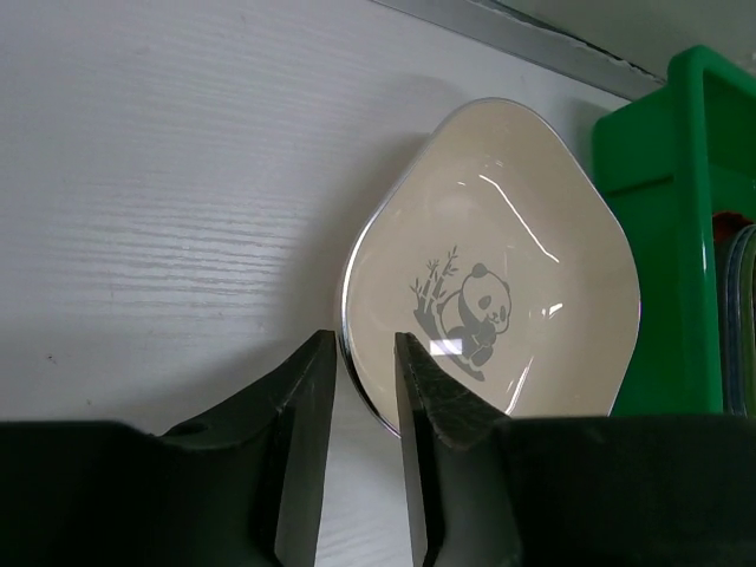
**Fingertips: closer than 80 millimeters to the plastic bin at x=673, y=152? Write 1 for yes and 0 for no.**
0

**Sideways adjustment for the cream plate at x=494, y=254?**
Right 58 millimeters.

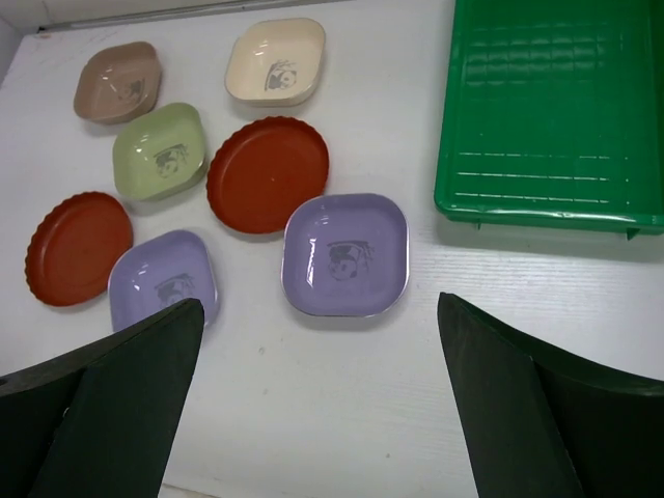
**Fingertips: closer than 200 millimeters to the lavender plate at x=344, y=269? Write 1 for yes and 0 for no.**
0

**Sideways adjustment for the plastic bin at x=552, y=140?**
Right 262 millimeters.

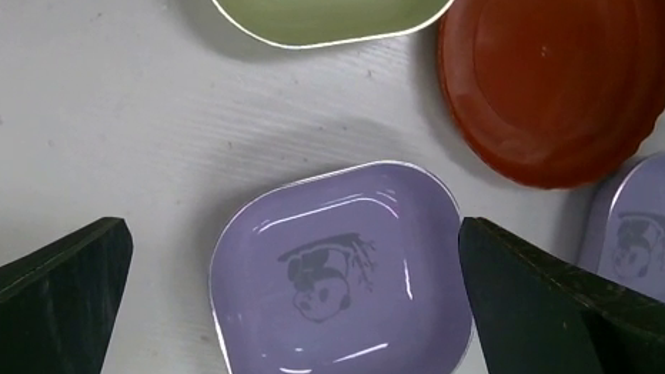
**Fingertips: closer than 120 millimeters to the red plate at x=561, y=24? Write 1 for yes and 0 for no.**
0

**Sideways adjustment for the lavender plate at x=343, y=316?**
Right 24 millimeters.

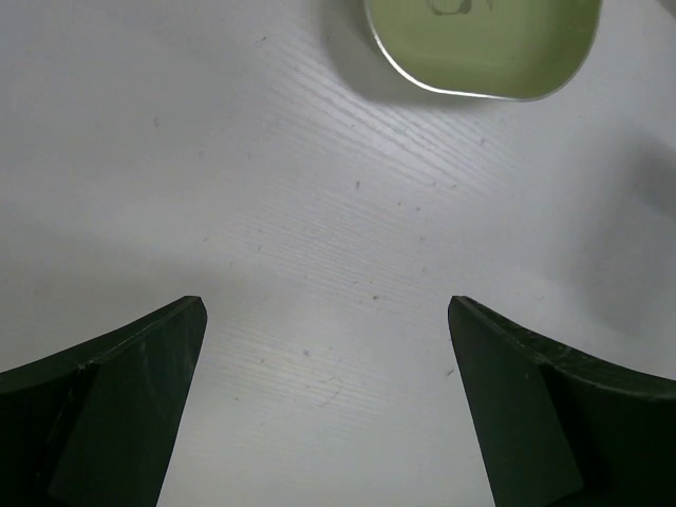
**Fingertips: closer than 500 millimeters to the light green plate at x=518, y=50? Write 1 for yes and 0 for no.**
1

